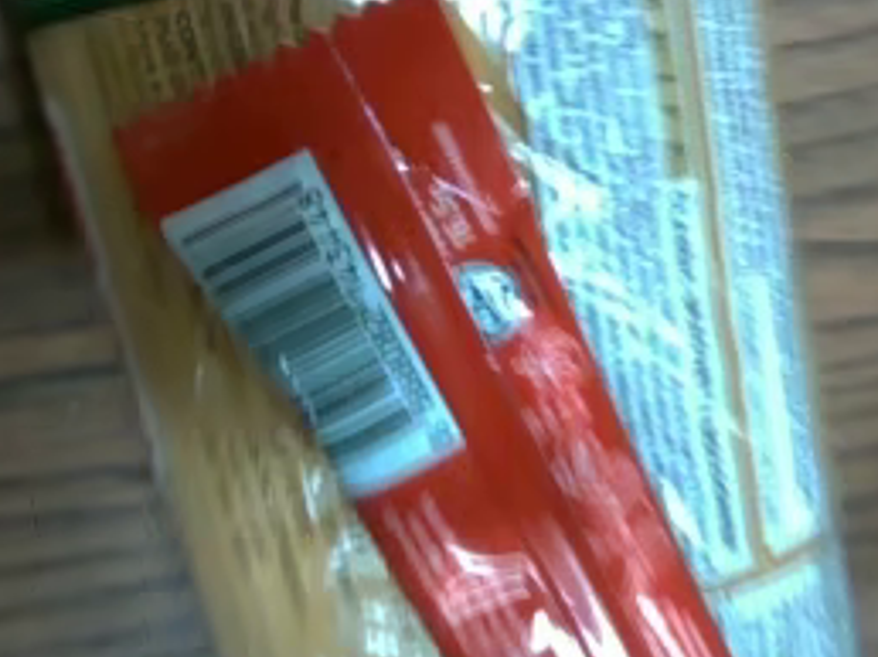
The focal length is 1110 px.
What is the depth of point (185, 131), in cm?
10.6
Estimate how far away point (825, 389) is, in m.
0.175
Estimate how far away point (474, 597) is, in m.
0.121
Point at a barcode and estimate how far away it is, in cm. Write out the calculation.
Pixel: (270, 250)
Opposite edges: (234, 189), (391, 480)
Span in the image = sqrt((391 - 234)^2 + (480 - 189)^2) = 331 px
Actual span: about 3.3 cm
Distance from the camera = focal length * actual span / span in the image = 1110 * 3.3 / 331 = 11.1 cm
